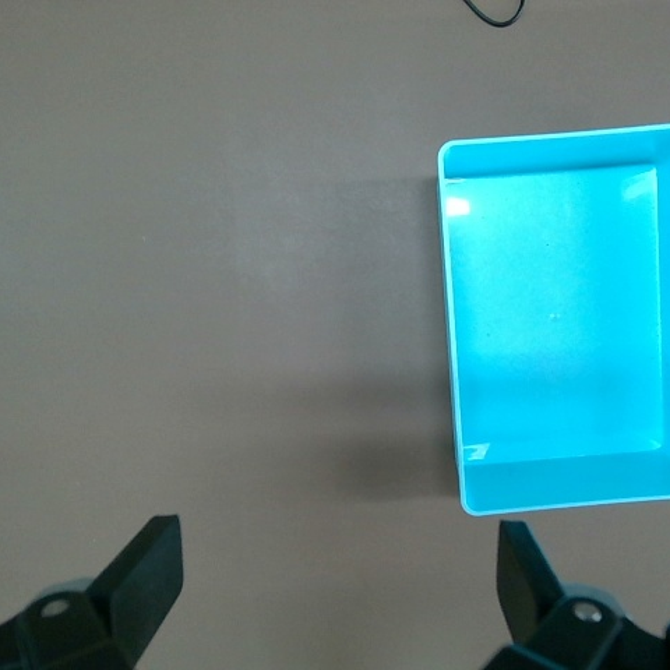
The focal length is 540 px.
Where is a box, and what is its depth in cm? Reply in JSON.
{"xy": [586, 314], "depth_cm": 55.3}
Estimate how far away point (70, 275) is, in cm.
54.5
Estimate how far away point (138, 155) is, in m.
0.533
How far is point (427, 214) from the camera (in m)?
0.541
